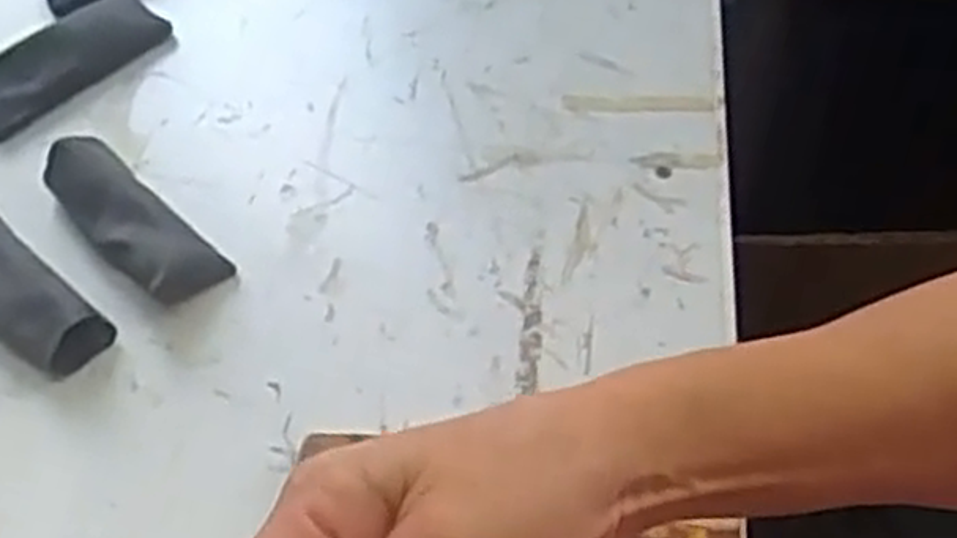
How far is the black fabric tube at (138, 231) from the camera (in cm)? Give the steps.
Opposite edges: (52, 145), (207, 291)
Physical span ≈ 9.9 cm
Span in the image = sqrt((207 - 52)^2 + (291 - 145)^2) = 213 px
Focal length ≈ 1180 px
Depth = focal length * physical span / span in the image = 1180 * 9.9 / 213 = 54.8 cm
